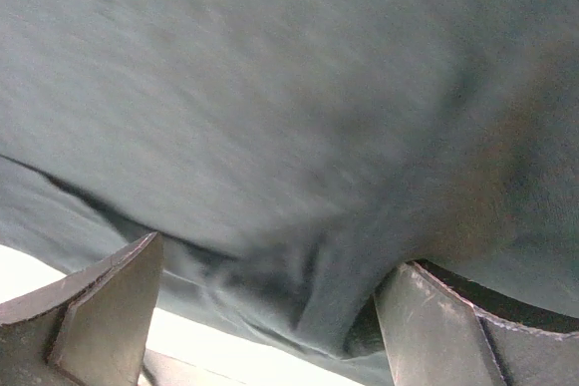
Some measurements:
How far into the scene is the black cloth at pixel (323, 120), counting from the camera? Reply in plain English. The camera sees the black cloth at a depth of 15.6 cm.
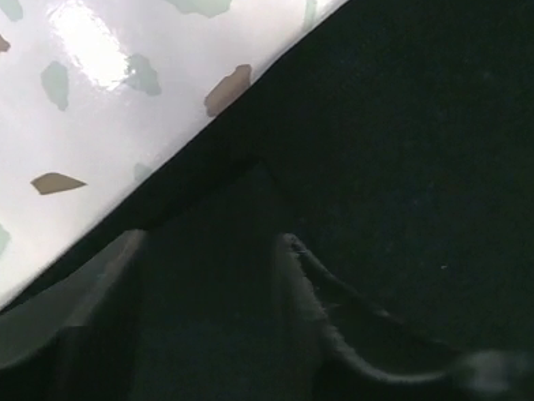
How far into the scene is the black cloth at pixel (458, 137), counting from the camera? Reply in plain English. The camera sees the black cloth at pixel (458, 137) at a depth of 17.8 cm.
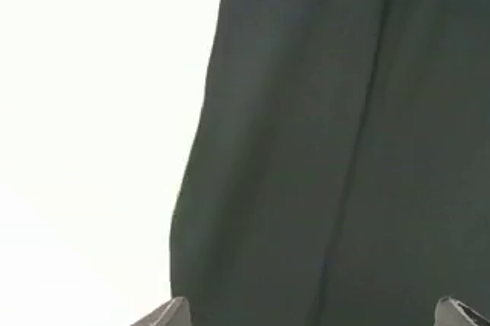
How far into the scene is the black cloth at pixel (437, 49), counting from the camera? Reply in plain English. The camera sees the black cloth at pixel (437, 49) at a depth of 32.7 cm.
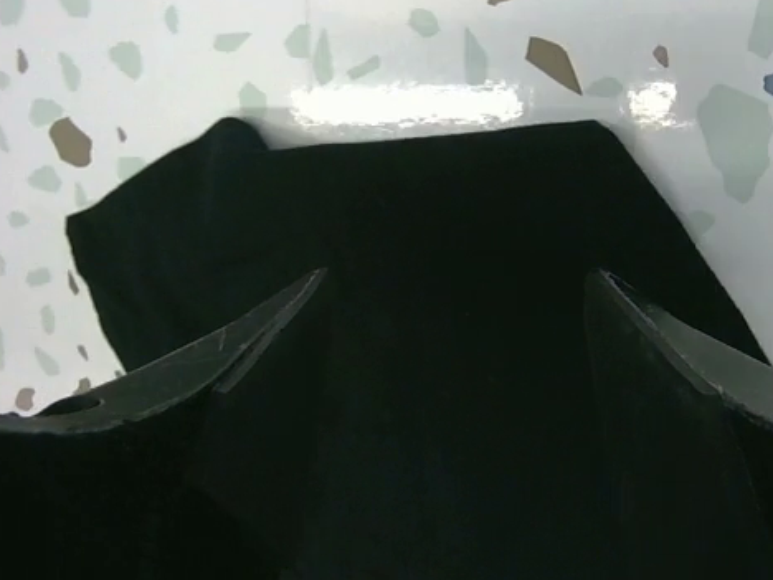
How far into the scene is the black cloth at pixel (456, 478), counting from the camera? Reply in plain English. The camera sees the black cloth at a depth of 18.5 cm.
